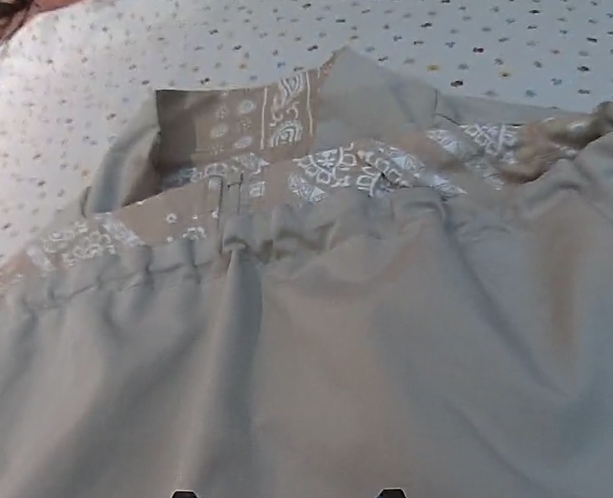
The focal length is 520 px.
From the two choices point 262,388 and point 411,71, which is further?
point 411,71

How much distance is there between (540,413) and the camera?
0.155 metres

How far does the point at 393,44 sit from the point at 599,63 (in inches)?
5.32

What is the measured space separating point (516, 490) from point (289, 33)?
35.6 cm

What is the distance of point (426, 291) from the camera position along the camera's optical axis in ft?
0.658

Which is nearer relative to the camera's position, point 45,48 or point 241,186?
point 241,186

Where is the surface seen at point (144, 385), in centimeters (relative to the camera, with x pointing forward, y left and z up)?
(20.9, 6.9, -5.6)

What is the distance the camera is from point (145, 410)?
199 mm

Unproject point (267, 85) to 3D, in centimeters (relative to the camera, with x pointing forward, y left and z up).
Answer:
(32.9, 2.4, 10.8)

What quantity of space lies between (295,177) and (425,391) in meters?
0.135

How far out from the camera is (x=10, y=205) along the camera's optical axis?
37.8 centimetres

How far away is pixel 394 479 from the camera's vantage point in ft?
0.500

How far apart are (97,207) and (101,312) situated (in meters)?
0.075

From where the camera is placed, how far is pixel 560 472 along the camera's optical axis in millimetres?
138

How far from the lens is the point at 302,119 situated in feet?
0.982

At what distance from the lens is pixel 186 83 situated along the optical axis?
1.280 ft

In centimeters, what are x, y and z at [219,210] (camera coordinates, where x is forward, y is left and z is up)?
(27.0, 4.5, 2.1)

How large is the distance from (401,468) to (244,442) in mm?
58

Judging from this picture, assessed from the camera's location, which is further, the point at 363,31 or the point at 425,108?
the point at 363,31

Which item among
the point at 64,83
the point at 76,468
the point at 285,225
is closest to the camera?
the point at 76,468

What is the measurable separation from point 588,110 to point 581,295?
0.128 m

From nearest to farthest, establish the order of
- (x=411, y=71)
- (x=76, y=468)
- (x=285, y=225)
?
(x=76, y=468) → (x=285, y=225) → (x=411, y=71)

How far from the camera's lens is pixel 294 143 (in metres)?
0.289
